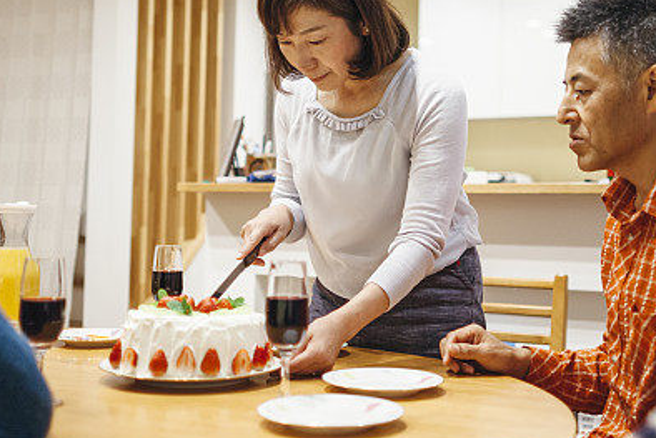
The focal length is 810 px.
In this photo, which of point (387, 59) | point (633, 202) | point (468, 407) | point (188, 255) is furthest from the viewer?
point (188, 255)

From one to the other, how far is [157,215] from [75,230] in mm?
537

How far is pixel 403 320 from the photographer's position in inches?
63.9

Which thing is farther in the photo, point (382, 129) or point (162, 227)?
point (162, 227)

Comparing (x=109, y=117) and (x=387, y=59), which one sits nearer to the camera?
(x=387, y=59)

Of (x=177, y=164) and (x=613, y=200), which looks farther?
(x=177, y=164)

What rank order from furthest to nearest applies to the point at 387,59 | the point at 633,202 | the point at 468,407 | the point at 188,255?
the point at 188,255 > the point at 387,59 > the point at 633,202 > the point at 468,407

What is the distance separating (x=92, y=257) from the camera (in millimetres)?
4638

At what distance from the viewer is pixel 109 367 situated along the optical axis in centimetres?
126

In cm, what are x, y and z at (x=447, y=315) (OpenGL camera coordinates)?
(24, -19, -162)

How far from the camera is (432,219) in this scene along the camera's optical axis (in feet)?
4.93

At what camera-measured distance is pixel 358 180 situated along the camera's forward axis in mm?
1641

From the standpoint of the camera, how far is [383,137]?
1621mm

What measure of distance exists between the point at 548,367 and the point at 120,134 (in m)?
3.62

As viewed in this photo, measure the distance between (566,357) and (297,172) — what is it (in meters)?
0.68

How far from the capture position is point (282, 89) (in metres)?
1.83

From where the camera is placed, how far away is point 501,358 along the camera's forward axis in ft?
4.49

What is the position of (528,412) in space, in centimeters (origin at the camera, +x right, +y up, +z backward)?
(27, -26, -111)

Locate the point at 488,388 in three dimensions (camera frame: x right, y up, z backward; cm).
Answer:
(25, -26, -126)

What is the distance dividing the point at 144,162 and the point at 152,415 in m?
3.98

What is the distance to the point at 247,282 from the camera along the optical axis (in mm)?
3800

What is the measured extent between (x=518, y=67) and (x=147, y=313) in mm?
4523

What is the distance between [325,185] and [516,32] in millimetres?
4030
